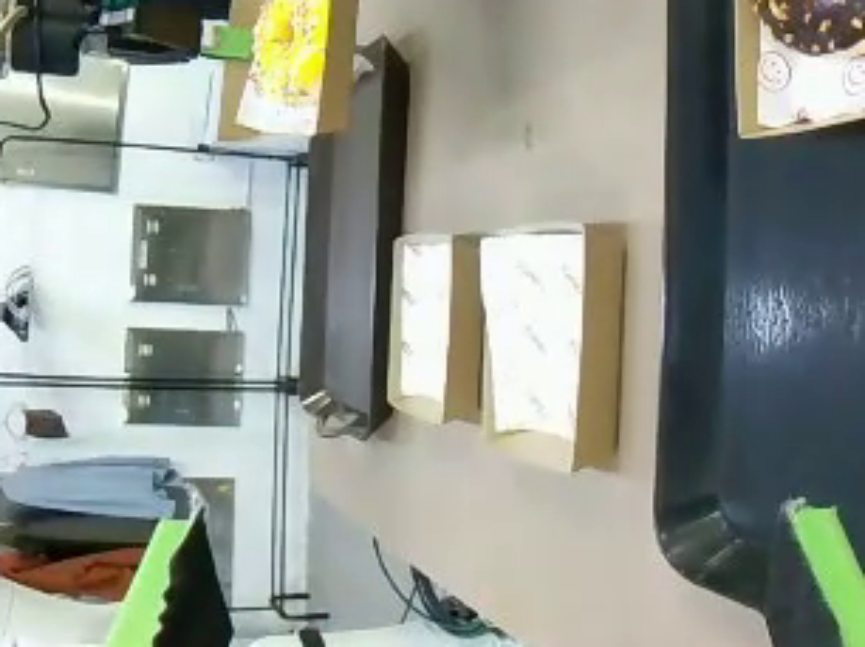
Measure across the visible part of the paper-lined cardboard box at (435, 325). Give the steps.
True span ≈ 14.7 cm
Edge pixels: (435, 235), (435, 422)
Apparent span = 422 - 235 = 187 px
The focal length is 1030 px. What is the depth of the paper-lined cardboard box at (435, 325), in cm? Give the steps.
Distance = focal length × true span / apparent span = 1030 × 14.7 / 187 = 81.0 cm
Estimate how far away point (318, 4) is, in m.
0.651
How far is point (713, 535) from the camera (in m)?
0.465
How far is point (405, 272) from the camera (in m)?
0.865
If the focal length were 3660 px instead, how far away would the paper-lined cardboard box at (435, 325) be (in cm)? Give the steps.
Distance = focal length × true span / apparent span = 3660 × 14.7 / 187 = 287.7 cm
